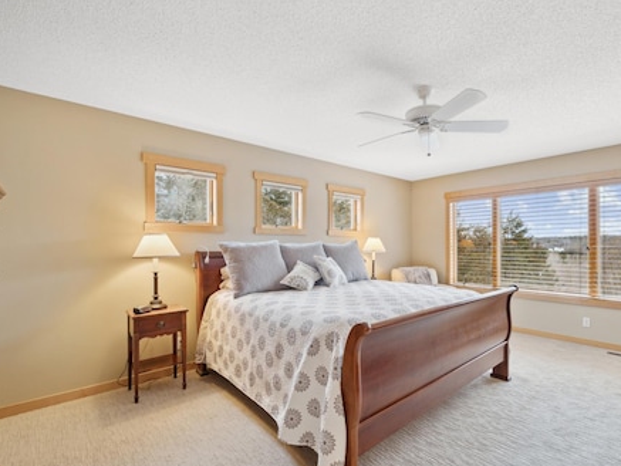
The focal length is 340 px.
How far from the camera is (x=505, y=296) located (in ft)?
9.88

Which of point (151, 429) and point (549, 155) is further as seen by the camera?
point (549, 155)

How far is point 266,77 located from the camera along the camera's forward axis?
2.61 metres

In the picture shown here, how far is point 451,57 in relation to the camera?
7.01 ft

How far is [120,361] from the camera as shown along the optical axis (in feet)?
11.1

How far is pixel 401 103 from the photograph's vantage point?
285 centimetres

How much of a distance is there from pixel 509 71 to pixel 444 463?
2.62 metres

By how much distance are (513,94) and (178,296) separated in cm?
365

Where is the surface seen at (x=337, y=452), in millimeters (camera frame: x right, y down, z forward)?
(152, 1113, 1675)

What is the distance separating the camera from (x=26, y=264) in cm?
308

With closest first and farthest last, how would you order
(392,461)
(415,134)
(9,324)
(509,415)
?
(392,461) → (509,415) → (9,324) → (415,134)

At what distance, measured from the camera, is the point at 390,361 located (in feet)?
6.34

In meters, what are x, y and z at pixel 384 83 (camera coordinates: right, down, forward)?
(0.58, -1.12, 2.54)

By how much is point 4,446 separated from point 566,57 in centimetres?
443

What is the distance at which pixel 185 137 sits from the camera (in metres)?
3.85

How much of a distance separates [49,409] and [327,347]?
254 cm

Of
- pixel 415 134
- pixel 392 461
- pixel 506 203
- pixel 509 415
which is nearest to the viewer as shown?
pixel 392 461

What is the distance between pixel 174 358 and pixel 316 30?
3021 mm

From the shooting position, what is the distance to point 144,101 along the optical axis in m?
3.20

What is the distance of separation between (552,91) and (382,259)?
3691mm

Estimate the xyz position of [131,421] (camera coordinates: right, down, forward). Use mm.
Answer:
(-1285, 1404, 2698)

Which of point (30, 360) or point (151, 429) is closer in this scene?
point (151, 429)

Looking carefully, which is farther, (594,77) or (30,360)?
(30,360)
